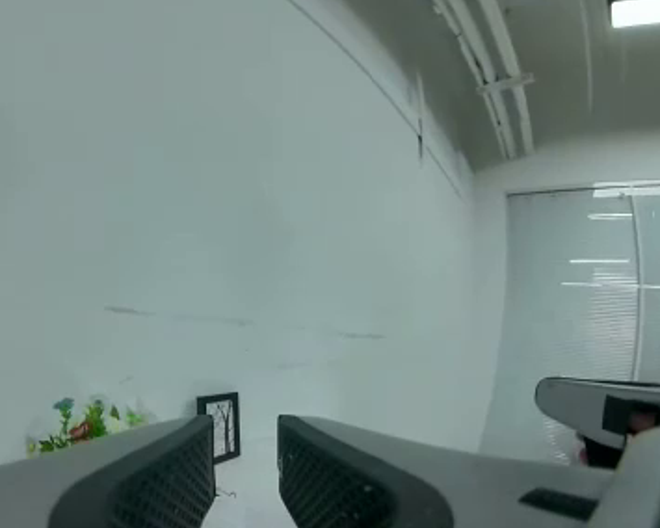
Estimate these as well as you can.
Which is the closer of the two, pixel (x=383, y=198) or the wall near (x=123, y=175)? The wall near (x=123, y=175)
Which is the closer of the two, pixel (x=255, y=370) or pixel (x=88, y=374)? Pixel (x=88, y=374)
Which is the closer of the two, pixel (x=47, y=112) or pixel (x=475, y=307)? Pixel (x=47, y=112)
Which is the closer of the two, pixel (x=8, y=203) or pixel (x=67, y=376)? Pixel (x=8, y=203)
